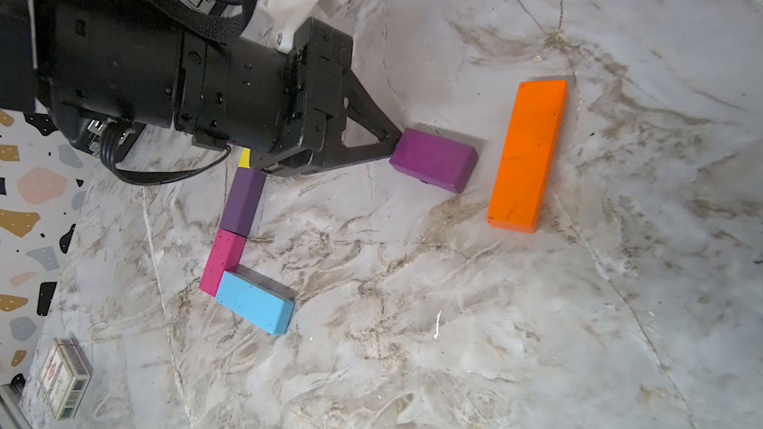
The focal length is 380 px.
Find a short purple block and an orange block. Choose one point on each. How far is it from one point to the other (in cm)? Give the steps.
Short purple block: at (437, 159), depth ≈ 26.2 cm
Orange block: at (530, 148), depth ≈ 23.1 cm
Offset in the image plane ≈ 5.2 cm
Depth offset = 26.2 - 23.1 = 3.1 cm
Total distance = sqrt(offset in the image plane^2 + depth offset^2) = sqrt(5.2^2 + 3.1^2) = 6.1 cm
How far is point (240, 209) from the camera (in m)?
0.36
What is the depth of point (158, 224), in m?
0.46
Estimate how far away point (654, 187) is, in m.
0.21
